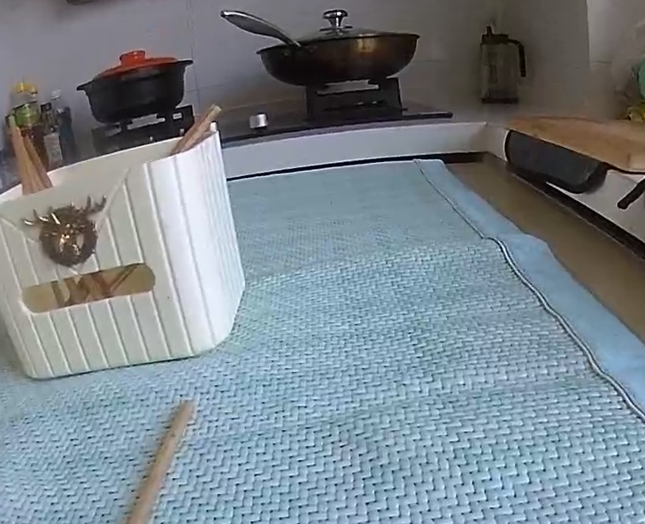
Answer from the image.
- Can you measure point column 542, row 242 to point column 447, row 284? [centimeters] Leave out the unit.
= 10.4
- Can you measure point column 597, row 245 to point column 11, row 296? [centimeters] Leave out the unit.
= 46.3
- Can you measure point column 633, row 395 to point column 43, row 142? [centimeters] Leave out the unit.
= 136.8
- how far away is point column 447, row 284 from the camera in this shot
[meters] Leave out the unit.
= 0.389
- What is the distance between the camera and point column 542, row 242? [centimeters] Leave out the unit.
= 42.7
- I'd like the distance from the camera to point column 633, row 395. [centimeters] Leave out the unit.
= 23.5
